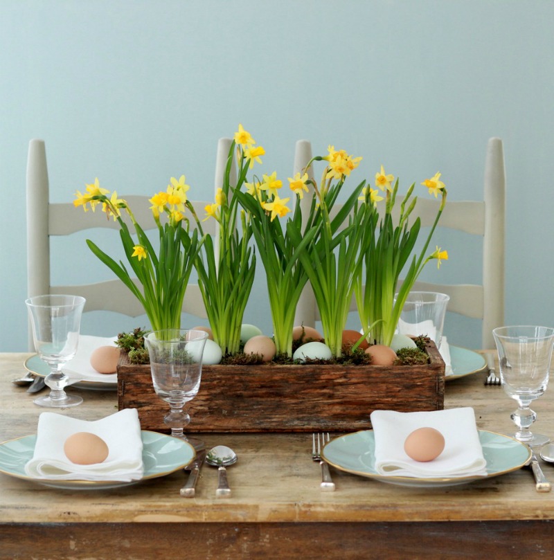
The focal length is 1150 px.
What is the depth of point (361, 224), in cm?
174.0
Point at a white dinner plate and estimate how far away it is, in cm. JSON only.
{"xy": [363, 459], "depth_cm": 152.2}
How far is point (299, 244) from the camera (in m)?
1.706
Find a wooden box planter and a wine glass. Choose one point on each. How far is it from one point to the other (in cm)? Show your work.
Wooden box planter: at (289, 394), depth ≈ 167.2 cm
Wine glass: at (177, 373), depth ≈ 157.2 cm
Difference across the image ≈ 16.0 cm
Depth difference = 167.2 - 157.2 = 10.0 cm
Total distance = √(difference across the image² + depth difference²) = √(16.0² + 10.0²) = 18.9 cm
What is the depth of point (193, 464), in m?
1.526
